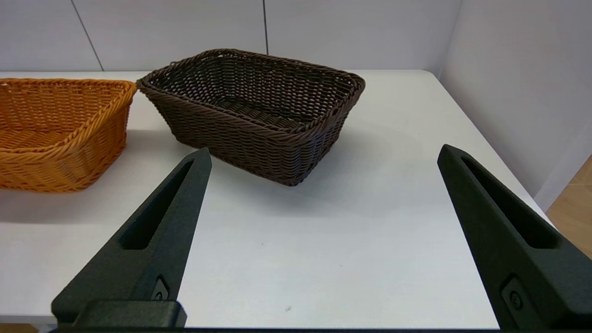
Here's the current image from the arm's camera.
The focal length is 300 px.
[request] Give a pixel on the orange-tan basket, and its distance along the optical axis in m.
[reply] x=55, y=130, 0.507 meters
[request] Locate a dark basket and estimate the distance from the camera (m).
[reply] x=259, y=111, 0.555 meters
